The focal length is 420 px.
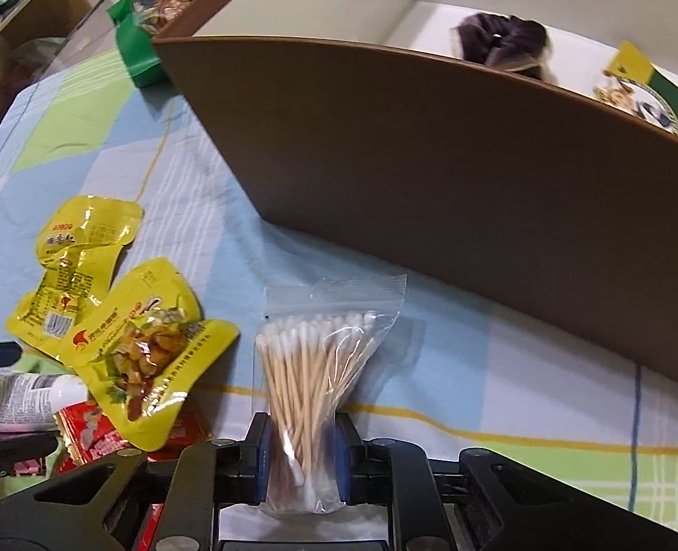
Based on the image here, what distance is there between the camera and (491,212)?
126mm

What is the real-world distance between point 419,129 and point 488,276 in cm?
7.6

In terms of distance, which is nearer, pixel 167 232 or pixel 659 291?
pixel 659 291

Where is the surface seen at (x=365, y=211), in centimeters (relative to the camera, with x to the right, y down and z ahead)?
(1.1, -2.5, 16.6)

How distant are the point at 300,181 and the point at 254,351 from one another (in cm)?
7.8

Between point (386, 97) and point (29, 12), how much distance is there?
1.418 m

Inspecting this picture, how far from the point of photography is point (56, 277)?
226mm

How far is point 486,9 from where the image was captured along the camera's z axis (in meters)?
0.275

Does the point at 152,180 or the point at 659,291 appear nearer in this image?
the point at 659,291

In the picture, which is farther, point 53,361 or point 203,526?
point 53,361

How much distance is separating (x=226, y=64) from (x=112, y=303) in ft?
0.512

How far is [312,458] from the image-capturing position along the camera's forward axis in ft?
0.411

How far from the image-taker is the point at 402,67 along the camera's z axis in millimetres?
92

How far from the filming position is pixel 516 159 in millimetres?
101

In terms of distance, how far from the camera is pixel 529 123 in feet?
0.287

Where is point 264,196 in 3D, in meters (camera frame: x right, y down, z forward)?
(-0.034, -0.037, 0.195)

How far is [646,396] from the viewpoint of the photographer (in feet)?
0.480

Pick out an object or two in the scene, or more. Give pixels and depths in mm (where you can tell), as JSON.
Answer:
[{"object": "packet", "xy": [647, 92]}, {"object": "snack pouch", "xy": [143, 355], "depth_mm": 168}, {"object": "hair tie", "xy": [502, 41]}, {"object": "box", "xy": [446, 201], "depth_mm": 133}, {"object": "counter", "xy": [561, 405], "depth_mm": 154}]
